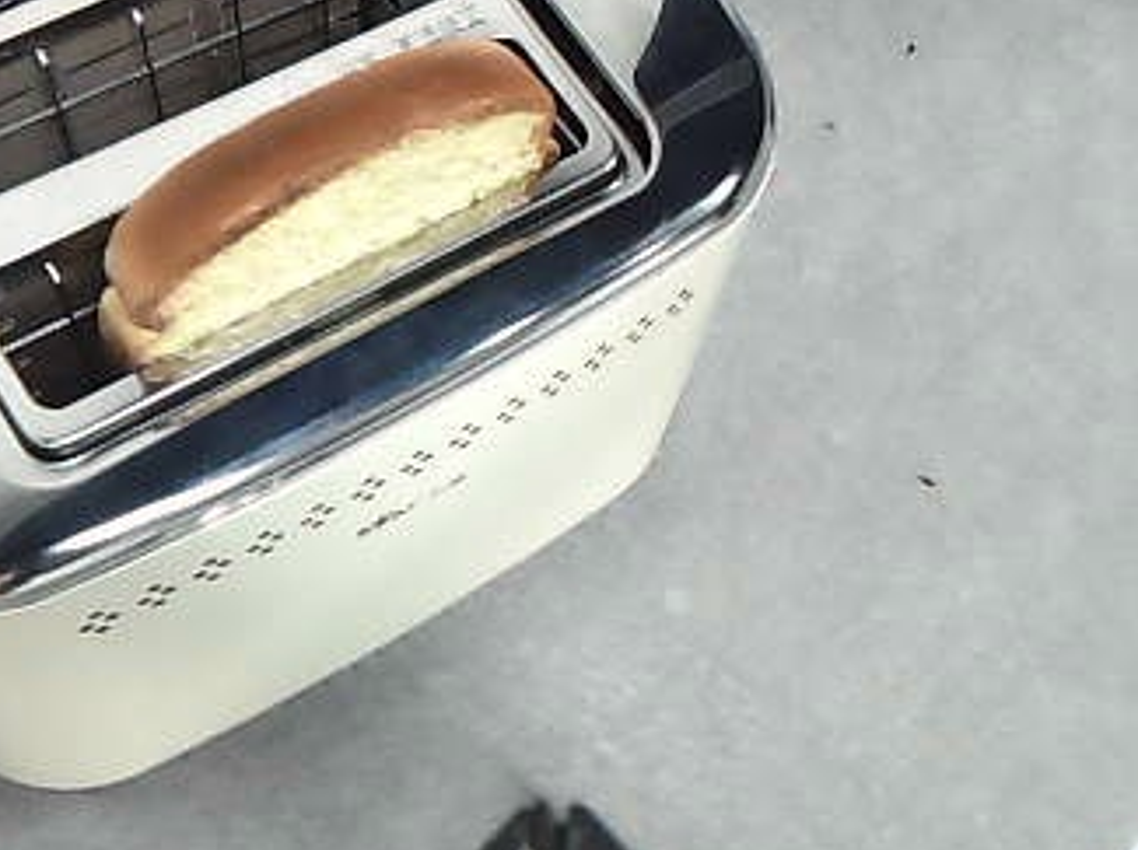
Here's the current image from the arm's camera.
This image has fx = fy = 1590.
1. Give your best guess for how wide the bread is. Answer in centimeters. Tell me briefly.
For the bread, the width is 3.9 cm.
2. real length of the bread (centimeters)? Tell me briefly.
The longest measurement of the bread is around 10.8 cm.
